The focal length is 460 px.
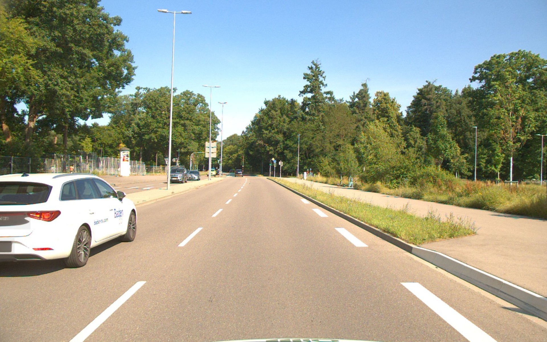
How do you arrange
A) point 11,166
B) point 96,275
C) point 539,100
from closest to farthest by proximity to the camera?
point 96,275 < point 11,166 < point 539,100

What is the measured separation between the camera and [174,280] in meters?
6.44

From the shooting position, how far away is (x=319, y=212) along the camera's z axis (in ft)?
54.5

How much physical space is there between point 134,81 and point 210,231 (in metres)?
51.4

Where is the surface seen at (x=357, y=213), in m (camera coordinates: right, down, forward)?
(2.51, 1.35, 14.50)

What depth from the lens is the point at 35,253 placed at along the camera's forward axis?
587cm

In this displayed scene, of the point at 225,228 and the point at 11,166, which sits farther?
the point at 11,166

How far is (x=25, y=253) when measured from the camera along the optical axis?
18.8 ft

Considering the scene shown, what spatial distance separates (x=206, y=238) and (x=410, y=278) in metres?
5.16

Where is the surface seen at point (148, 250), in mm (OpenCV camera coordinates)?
(-2531, 1522, 8963)

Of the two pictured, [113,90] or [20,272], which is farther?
[113,90]

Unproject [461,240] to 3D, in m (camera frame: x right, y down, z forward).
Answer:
(3.76, 1.42, 9.43)

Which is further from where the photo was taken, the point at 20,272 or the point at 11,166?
the point at 11,166

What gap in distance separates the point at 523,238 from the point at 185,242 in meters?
7.38

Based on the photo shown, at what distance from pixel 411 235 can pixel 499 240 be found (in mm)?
1841

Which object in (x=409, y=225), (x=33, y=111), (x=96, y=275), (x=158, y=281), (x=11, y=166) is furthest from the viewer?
(x=33, y=111)

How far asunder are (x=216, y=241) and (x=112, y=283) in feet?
12.5

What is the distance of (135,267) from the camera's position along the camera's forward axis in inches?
286

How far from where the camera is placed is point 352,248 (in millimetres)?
9123

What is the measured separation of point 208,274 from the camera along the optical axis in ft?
22.4

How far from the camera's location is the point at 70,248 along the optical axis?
6.84 metres

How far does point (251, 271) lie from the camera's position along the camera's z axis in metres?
7.01

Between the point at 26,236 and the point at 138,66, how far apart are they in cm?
5246
